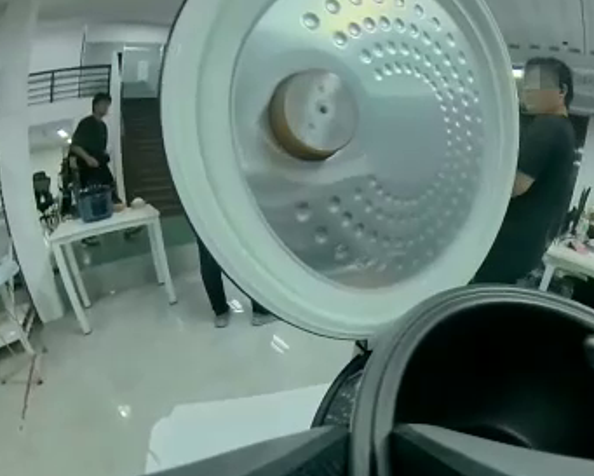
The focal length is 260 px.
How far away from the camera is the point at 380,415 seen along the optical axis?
83 millimetres

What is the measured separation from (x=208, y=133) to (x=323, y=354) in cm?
160.4

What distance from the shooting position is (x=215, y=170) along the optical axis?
0.357 feet

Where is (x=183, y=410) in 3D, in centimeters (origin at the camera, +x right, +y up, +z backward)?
(-18.5, -24.7, -34.6)

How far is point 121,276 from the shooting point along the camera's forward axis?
8.223ft

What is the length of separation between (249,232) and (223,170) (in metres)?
0.028

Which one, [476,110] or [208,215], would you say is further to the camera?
[476,110]

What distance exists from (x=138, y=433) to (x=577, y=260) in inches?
106.74

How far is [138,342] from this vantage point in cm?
173.7

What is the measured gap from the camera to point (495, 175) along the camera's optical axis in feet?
0.639

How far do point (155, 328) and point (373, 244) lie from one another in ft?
7.057

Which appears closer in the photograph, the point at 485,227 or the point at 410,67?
the point at 410,67

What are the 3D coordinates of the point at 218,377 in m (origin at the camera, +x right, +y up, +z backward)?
(-0.483, -0.770, -1.394)

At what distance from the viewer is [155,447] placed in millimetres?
280

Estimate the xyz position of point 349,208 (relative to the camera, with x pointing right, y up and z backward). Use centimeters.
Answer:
(2.9, 1.7, -14.8)

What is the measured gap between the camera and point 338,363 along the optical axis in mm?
1422

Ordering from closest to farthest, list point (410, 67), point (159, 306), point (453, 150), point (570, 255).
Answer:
point (410, 67), point (453, 150), point (570, 255), point (159, 306)

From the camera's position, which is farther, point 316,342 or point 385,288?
point 316,342

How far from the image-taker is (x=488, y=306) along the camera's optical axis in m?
0.118

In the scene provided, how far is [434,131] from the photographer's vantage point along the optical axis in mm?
164

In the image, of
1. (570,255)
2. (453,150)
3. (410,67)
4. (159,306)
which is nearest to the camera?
(410,67)

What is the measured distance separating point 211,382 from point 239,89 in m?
1.586
